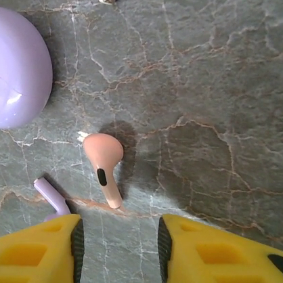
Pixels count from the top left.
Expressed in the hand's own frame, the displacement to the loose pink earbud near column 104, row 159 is 6 millimeters left, 18 millimeters up and 15 millimeters forward.
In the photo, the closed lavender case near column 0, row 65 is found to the left of the gripper.
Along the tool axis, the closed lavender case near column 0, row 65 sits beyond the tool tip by 29 millimeters.
